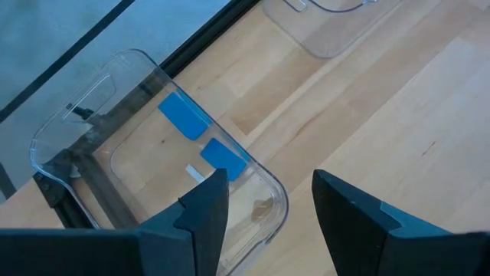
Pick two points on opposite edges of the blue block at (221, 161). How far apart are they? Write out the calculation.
Real size ~ 2.9 cm
Endpoints: (216, 168), (230, 151)
Apparent size = sqrt((230 - 216)**2 + (168 - 151)**2) = 22 px
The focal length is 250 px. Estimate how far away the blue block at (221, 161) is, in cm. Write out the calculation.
Distance from the camera = focal length * real size / apparent size = 250 * 2.9 / 22 = 33.0 cm
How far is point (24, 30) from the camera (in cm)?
147.8
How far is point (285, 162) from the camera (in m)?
0.329
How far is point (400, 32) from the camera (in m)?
0.345
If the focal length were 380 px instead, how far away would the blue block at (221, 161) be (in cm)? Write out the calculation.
Distance from the camera = focal length * real size / apparent size = 380 * 2.9 / 22 = 50.1 cm
